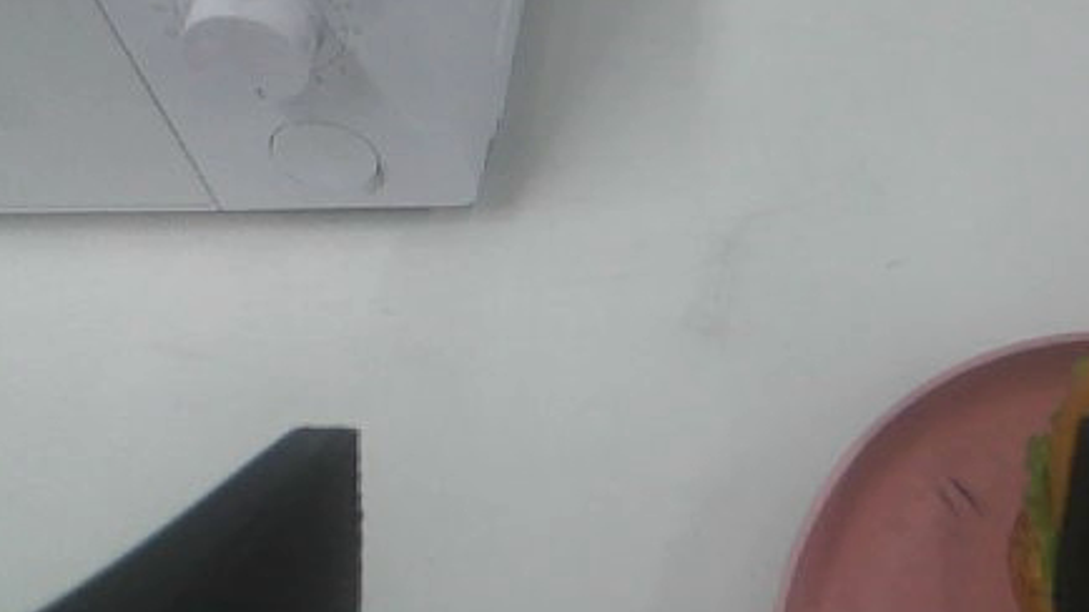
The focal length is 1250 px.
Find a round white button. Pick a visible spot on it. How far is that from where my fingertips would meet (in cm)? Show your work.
Where the fingertips would meet: at (712, 515), depth: about 12.0 cm
Round white button: at (327, 159), depth: about 41.1 cm
Forward = object depth - fingertip depth = 41.1 - 12.0 = 29.1 cm
Right of the fingertips: about -12.6 cm
Down from the fingertips: about -4.1 cm
Total distance = sqrt(forward^2 + right^2 + down^2) = sqrt(29.1^2 + (-12.6)^2 + (-4.1)^2) = 32.0 cm
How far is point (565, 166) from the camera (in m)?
0.461
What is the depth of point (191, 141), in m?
0.406
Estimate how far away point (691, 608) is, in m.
0.355
